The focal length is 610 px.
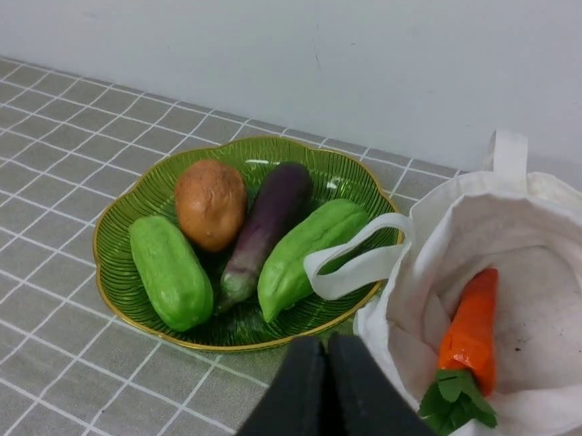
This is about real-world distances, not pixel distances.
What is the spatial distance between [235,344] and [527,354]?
0.704 feet

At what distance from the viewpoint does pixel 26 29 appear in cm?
75.7

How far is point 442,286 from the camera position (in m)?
0.471

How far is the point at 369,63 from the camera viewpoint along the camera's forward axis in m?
0.577

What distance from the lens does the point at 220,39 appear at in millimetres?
636

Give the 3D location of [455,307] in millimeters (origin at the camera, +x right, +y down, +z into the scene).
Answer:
(125, 68, 461)

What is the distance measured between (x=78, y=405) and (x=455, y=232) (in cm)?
29.7

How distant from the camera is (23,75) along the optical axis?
748mm

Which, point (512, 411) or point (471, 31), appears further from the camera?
point (471, 31)

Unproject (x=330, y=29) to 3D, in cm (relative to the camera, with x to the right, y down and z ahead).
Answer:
(3.7, -17.7, 57.1)

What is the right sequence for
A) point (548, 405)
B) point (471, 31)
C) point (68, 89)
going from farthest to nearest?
point (68, 89) > point (471, 31) > point (548, 405)

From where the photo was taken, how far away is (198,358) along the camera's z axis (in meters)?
0.455

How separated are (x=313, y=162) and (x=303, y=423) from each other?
1.670ft

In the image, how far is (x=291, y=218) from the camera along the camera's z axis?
1.707 ft

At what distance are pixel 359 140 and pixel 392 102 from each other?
0.065m

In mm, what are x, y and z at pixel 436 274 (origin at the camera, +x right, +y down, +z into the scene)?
(111, 43, 463)

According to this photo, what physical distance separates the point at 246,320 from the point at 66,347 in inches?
5.36

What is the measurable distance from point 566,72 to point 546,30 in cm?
4.1

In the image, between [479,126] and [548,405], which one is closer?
[548,405]

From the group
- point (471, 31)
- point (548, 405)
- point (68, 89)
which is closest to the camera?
point (548, 405)

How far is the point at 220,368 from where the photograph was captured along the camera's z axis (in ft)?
1.472

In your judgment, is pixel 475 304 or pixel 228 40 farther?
pixel 228 40

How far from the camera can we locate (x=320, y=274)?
0.466 meters
